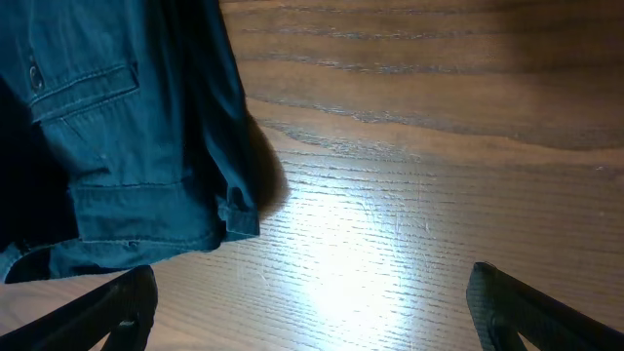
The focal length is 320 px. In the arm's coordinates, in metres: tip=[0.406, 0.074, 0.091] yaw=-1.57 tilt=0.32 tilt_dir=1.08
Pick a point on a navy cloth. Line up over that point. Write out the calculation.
Navy cloth: pixel (129, 186)
Where the gripper would land: (358, 188)
Offset right in the picture ~ -0.144 m
Offset up in the picture ~ -0.005 m
Picture right, in the arm's axes = (cos(yaw), sin(yaw)) = (cos(-1.57), sin(-1.57)) = (0.001, -1.000)
Picture up, in the arm's axes = (-sin(yaw), cos(yaw)) = (1.000, 0.001)
Move = offset right * picture right + offset up * picture up = -0.144 * (0.001, -1.000) + (-0.005) * (1.000, 0.001) = (-0.005, 0.144) m
New position = tip + move = (0.406, 0.074) + (-0.005, 0.144) = (0.401, 0.218) m
Distance to move = sqrt((-0.005)**2 + 0.144**2) = 0.144 m
Lined up before moving (within 0.02 m)? 0.144 >= 0.02, so no
